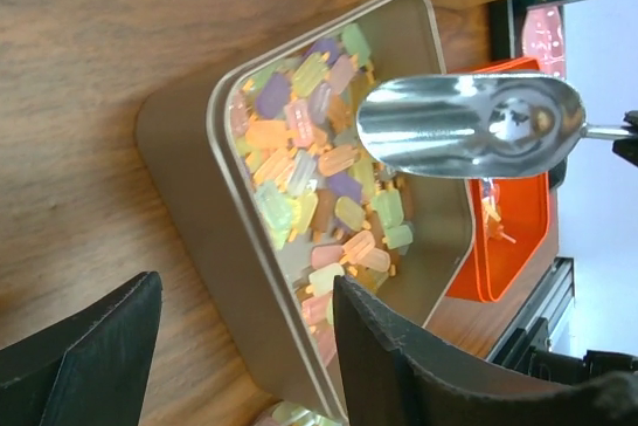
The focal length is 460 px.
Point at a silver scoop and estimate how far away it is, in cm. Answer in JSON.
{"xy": [444, 125], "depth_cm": 24.8}
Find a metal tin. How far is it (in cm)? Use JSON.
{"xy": [185, 139], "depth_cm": 17.4}
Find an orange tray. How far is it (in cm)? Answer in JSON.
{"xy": [533, 205], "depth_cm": 48.3}
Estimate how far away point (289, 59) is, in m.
0.258
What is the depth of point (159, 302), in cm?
14.7
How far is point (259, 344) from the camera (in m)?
0.226
